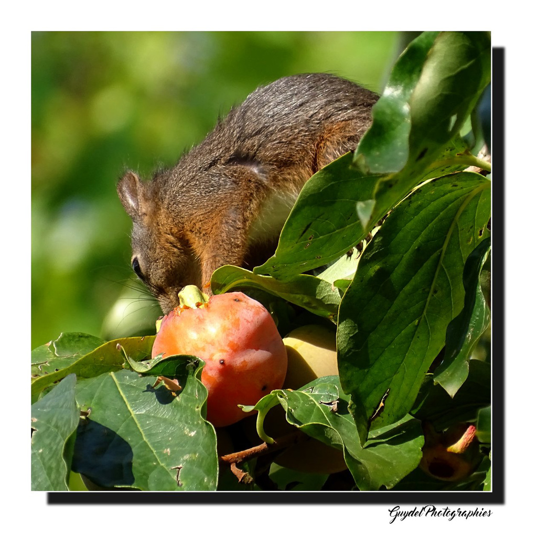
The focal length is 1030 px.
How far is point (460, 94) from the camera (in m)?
0.445
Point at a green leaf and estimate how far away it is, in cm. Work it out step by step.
Location: (407, 294)
Edges: (360, 436), (461, 172)
Size in the image = sqrt((461 - 360)**2 + (436 - 172)**2) = 283 px
True size ~ 14.5 cm
Depth = focal length * true size / size in the image = 1030 * 14.5 / 283 = 52.8 cm
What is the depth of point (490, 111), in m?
0.566
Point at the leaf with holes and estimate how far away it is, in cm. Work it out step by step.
Location: (343, 432)
Edges: (274, 390), (412, 468)
Size in the image = sqrt((412 - 274)**2 + (468 - 390)**2) = 159 px
True size ~ 7.9 cm
Depth = focal length * true size / size in the image = 1030 * 7.9 / 159 = 51.2 cm
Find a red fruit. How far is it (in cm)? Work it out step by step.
Location: (227, 352)
Edges: (185, 307), (265, 395)
Size in the image = sqrt((265 - 185)**2 + (395 - 307)**2) = 119 px
True size ~ 6.0 cm
Depth = focal length * true size / size in the image = 1030 * 6.0 / 119 = 51.9 cm
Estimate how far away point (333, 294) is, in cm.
57.0
